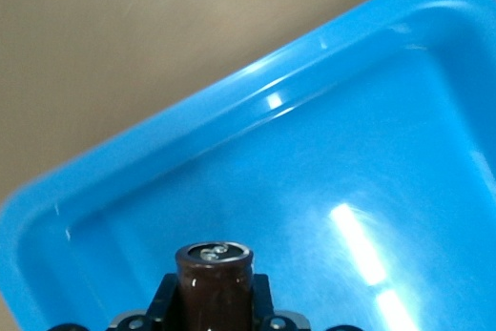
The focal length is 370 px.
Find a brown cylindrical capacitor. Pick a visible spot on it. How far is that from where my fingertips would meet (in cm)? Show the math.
Where the fingertips would meet: pixel (215, 308), depth ≈ 16.4 cm
Brown cylindrical capacitor: pixel (215, 270), depth ≈ 12.8 cm
Forward = object depth − fingertip depth = 12.8 − 16.4 = -3.6 cm
Right of the fingertips ≈ 0.2 cm
Down from the fingertips ≈ -2.7 cm
Distance = √(forward² + right² + down²) = √((-3.6)² + 0.2² + (-2.7)²) = 4.5 cm
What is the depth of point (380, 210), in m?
0.19
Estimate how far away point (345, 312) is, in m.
0.20
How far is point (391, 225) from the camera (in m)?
0.19
